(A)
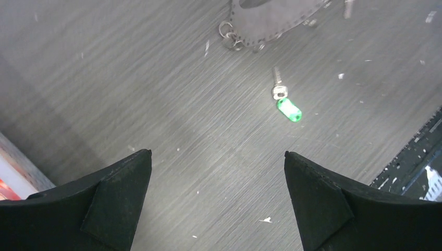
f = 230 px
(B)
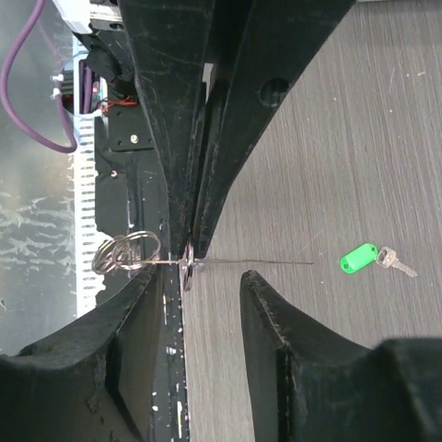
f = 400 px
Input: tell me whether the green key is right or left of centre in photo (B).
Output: right
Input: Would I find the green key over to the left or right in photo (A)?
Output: right
